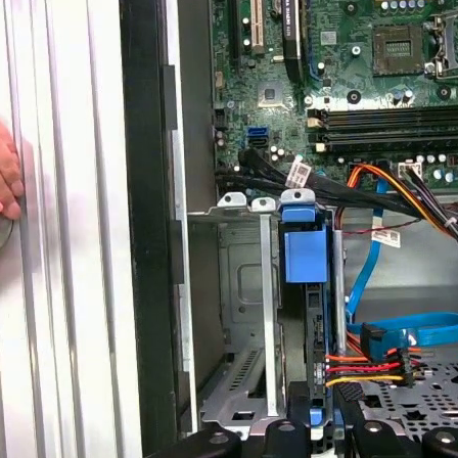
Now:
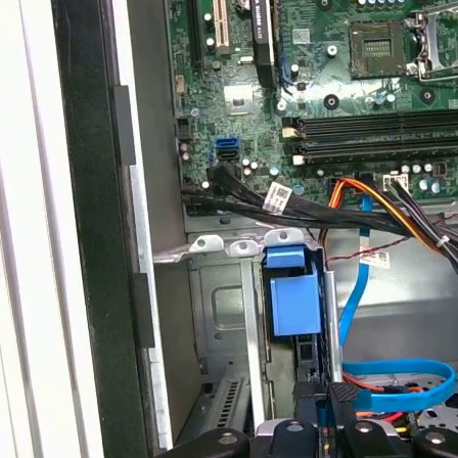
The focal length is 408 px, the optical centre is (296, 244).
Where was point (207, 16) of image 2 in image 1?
[245, 20]
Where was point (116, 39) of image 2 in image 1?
[167, 28]
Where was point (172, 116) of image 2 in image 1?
[210, 107]
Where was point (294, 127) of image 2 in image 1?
[319, 118]
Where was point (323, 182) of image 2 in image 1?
[343, 170]
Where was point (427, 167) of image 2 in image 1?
[441, 157]
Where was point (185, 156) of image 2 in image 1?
[220, 143]
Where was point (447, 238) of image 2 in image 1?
[454, 219]
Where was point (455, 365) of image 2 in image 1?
out of view
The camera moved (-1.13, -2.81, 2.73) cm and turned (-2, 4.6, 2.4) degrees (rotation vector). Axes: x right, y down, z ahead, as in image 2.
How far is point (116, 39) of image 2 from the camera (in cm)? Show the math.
Match in image 1: (167, 28)
Lens distortion: small
With the camera's turn undone = (167, 28) rotated by (2, -4.6, -2.4) degrees = (117, 9)
Disparity in y = 9 − 39 = -30 px
Pixels from centre = 9 − 244 = -235 px
Depth = (focal length × move down − pixels from centre × move ahead) / disparity = (408 × (-2.81) − (-235) × 2.73) / (-30) = (-1146.48 − (-641.55)) / (-30) = -504.93 / (-30) = 16.8 cm
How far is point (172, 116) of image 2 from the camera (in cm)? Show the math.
Match in image 1: (210, 107)
Lens distortion: small
With the camera's turn undone = (210, 107) rotated by (2, -4.6, -2.4) degrees = (168, 92)
Disparity in y = 92 − 116 = -24 px
Pixels from centre = 92 − 244 = -152 px
Depth = (focal length × move down − pixels from centre × move ahead) / disparity = (408 × (-2.81) − (-152) × 2.73) / (-24) = (-1146.48 − (-414.96)) / (-24) = -731.52 / (-24) = 30.5 cm
